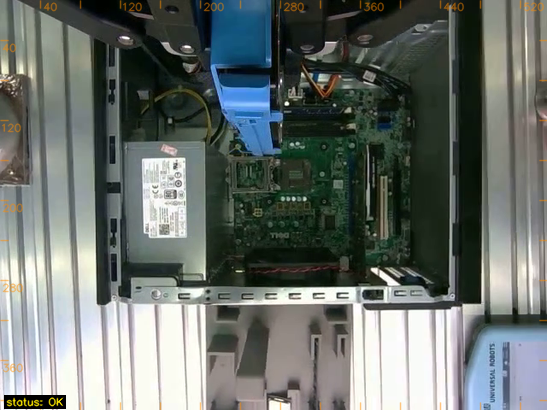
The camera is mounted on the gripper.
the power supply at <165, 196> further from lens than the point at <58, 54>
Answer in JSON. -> {"estimate": false}
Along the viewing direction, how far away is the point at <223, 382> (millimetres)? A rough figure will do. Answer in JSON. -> {"estimate_mm": 485}
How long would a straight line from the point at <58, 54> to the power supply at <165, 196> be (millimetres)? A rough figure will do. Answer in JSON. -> {"estimate_mm": 338}
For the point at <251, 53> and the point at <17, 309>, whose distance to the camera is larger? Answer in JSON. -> {"estimate": "point at <17, 309>"}
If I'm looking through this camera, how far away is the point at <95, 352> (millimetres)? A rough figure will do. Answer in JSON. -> {"estimate_mm": 496}
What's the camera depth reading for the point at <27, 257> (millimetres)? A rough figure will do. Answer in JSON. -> {"estimate_mm": 494}
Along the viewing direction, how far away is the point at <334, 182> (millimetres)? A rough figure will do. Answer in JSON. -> {"estimate_mm": 465}
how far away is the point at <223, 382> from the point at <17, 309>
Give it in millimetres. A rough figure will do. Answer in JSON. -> {"estimate_mm": 322}
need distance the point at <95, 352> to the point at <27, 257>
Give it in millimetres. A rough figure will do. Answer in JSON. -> {"estimate_mm": 172}
